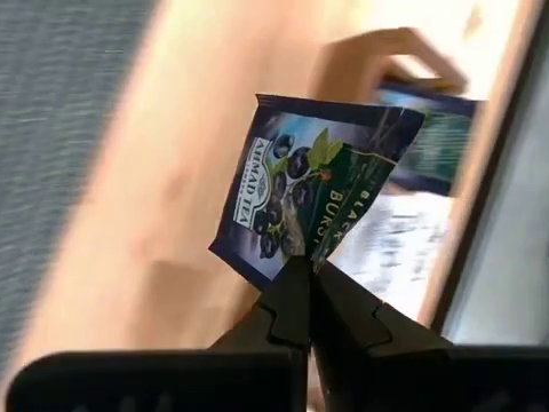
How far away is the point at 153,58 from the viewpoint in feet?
0.65

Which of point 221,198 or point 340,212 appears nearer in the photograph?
point 340,212

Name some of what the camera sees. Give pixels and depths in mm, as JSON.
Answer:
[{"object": "sachet", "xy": [310, 183], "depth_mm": 114}]

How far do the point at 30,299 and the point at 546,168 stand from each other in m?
2.39

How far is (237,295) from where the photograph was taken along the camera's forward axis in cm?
24.7

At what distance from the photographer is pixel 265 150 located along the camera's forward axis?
0.437 feet

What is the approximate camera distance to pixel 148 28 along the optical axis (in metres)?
0.20

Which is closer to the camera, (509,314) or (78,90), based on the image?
(78,90)

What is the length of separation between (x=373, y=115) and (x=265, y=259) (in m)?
0.06

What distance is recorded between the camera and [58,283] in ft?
0.64

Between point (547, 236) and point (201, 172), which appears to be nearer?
point (201, 172)

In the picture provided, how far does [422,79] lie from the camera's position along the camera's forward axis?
0.23 meters

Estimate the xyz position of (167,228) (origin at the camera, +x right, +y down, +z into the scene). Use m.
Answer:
(-0.063, 0.013, 0.218)

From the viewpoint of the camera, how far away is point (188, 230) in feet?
0.74

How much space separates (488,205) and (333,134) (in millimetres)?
306

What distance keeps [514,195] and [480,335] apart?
2.451 ft

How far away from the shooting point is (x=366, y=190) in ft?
0.32

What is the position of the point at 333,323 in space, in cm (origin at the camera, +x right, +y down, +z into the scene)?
(1.2, 2.4, 7.4)
